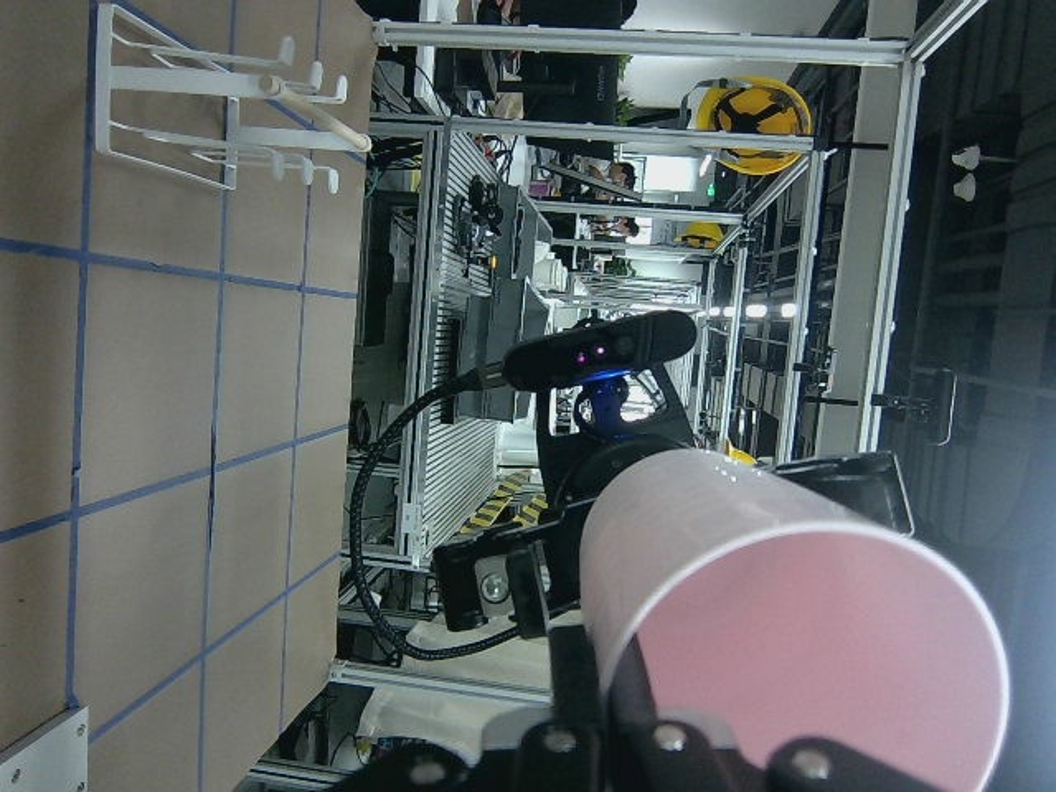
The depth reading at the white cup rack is 73 cm.
